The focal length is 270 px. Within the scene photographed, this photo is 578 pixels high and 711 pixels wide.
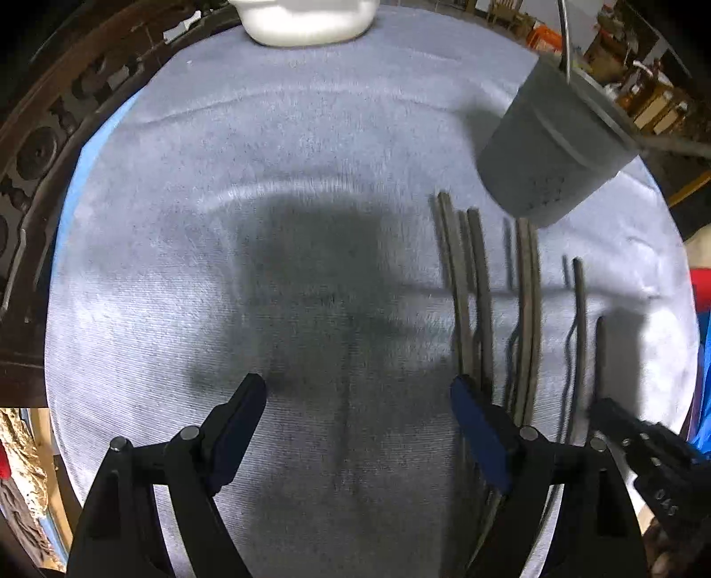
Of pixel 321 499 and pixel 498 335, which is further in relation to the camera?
pixel 498 335

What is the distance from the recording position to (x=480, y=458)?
0.248 ft

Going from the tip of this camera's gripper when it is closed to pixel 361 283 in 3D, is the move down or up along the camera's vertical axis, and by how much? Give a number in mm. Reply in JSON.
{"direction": "up", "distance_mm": 46}

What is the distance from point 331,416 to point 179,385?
8.1 cm

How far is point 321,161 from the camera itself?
15.3cm

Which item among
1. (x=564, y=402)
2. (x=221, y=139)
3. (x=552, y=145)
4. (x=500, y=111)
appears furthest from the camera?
(x=500, y=111)

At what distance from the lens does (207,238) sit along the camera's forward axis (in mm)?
136

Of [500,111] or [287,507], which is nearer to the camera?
[287,507]

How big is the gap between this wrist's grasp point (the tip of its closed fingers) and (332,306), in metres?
0.036

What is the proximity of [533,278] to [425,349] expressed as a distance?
3.06 inches

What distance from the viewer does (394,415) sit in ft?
0.409

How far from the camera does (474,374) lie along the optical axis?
0.128 m

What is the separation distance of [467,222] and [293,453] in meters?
0.159

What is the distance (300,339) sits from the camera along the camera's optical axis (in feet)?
0.422

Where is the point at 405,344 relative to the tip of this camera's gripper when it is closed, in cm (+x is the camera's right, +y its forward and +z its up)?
(2.5, 0.2, 1.6)

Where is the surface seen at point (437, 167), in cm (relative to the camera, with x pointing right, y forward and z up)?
(5.5, 15.9, 9.2)

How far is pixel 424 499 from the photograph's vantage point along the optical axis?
0.377 ft

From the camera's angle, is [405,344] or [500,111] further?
[500,111]

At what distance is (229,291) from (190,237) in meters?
0.045

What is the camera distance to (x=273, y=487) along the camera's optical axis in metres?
0.111

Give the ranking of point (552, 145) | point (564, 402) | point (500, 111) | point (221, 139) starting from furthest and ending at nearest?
point (500, 111) → point (221, 139) → point (564, 402) → point (552, 145)

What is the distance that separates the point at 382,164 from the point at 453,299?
0.307ft

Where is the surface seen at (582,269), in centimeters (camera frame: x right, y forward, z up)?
(16.5, 14.6, 2.7)

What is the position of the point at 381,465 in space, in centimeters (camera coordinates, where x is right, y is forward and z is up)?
(1.4, 11.9, -7.9)

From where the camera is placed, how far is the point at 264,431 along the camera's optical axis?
4.63 inches

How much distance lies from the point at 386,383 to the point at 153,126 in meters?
0.283

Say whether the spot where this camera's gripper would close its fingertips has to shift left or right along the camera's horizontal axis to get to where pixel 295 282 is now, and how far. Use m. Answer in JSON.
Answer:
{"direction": "left", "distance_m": 0.029}
